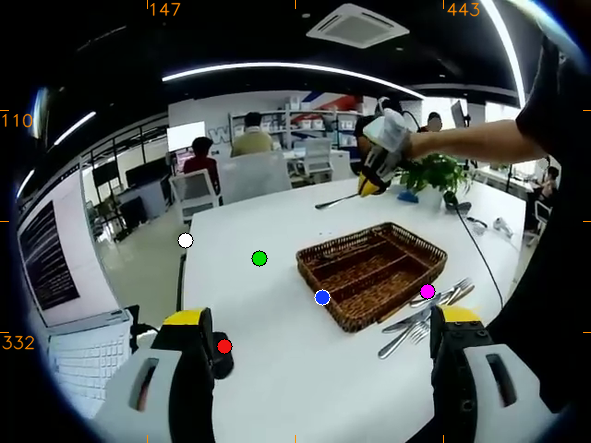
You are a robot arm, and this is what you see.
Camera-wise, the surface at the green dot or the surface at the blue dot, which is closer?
The surface at the blue dot

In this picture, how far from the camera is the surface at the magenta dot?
15.7 inches

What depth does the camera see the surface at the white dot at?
93.5 inches

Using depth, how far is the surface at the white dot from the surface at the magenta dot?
114.3 inches

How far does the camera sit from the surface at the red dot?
11.3 inches

